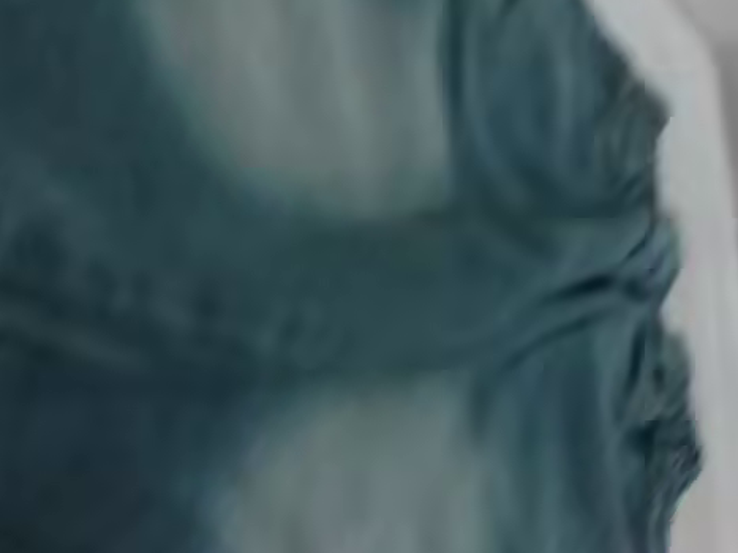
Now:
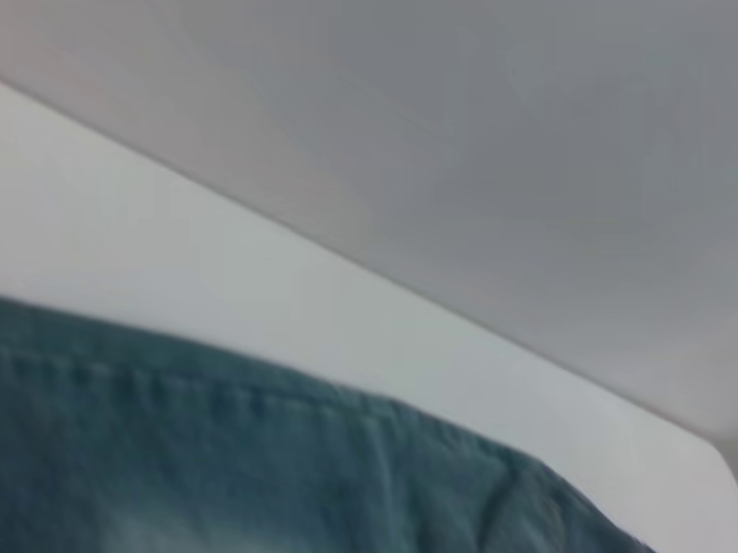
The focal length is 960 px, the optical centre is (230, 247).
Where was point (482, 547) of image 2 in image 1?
[503, 17]
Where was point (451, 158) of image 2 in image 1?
out of view
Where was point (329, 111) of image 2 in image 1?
out of view
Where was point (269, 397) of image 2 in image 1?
out of view
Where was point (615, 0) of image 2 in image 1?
out of view
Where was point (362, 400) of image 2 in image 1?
out of view
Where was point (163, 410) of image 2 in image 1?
out of view
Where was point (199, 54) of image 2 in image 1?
out of view
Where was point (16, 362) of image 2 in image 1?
out of view
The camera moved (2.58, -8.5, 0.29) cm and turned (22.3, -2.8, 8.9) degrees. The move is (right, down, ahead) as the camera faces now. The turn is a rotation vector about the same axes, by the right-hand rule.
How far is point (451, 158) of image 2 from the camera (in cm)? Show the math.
Match in image 1: out of view, so can't triangulate
Estimated depth ≈ 42.0 cm
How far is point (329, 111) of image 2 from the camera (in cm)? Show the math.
Match in image 1: out of view, so can't triangulate
Estimated depth ≈ 38.8 cm
